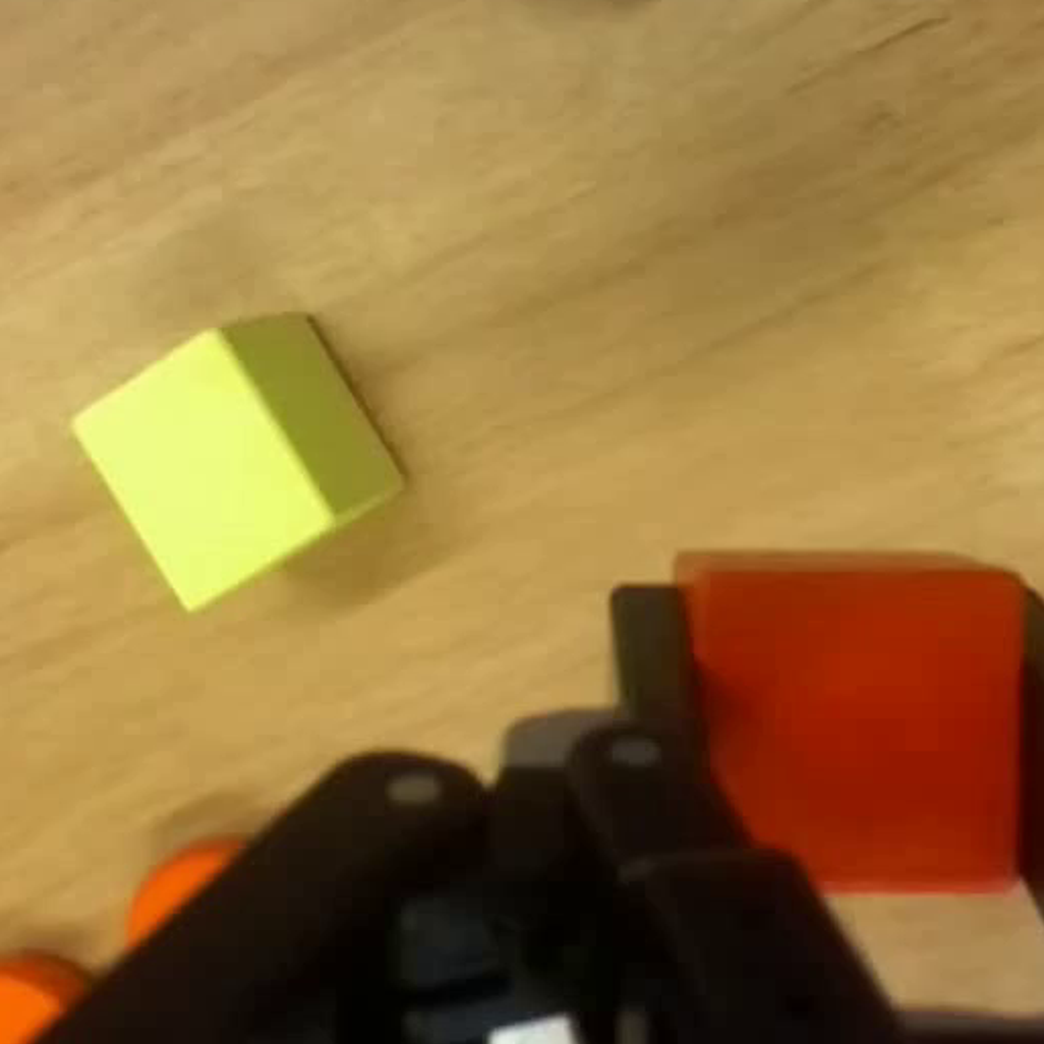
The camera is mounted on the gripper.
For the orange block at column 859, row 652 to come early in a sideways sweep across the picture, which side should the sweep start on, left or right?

Right.

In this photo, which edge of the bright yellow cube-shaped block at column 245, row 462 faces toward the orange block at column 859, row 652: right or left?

Right.

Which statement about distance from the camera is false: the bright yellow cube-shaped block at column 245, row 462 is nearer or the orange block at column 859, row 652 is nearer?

The bright yellow cube-shaped block is nearer.

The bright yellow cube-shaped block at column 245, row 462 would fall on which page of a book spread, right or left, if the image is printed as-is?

Left.

